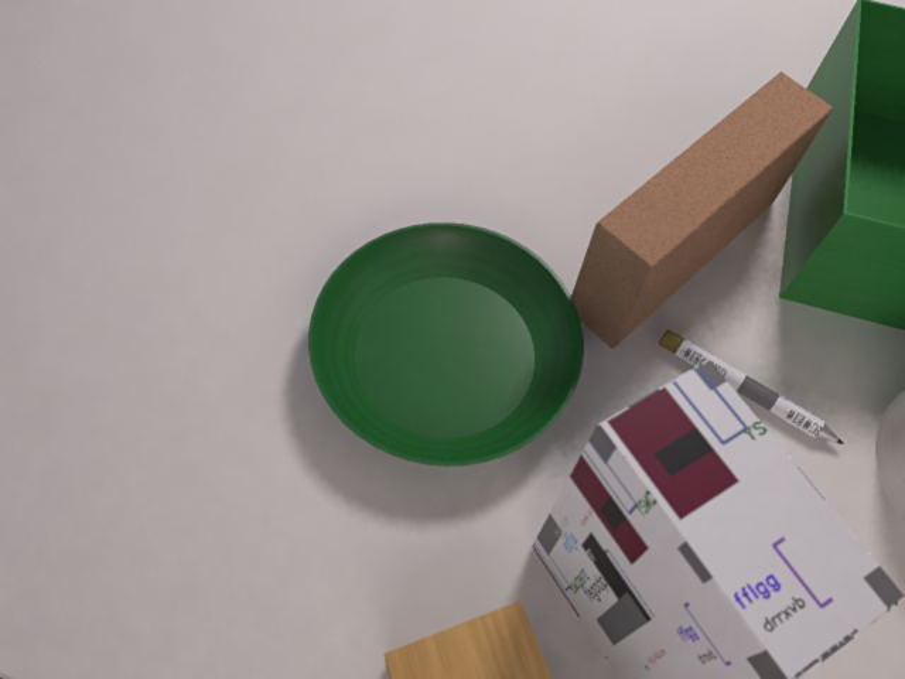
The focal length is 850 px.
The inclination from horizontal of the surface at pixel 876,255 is 90°.
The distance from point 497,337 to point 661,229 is 0.11 m.
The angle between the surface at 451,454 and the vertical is 42°.
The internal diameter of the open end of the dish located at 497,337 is 0.14 m.
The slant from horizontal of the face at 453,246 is 45°.
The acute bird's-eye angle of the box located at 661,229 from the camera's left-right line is 44°.
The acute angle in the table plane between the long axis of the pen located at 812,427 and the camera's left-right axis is 35°.
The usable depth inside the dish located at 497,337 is 0.02 m.
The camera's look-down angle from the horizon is 62°.
